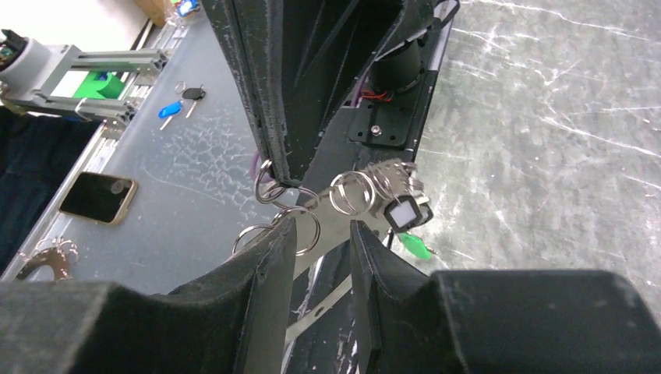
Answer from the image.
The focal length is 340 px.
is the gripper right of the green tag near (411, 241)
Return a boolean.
False

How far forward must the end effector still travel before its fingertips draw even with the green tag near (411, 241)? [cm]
Around 8.4 cm.

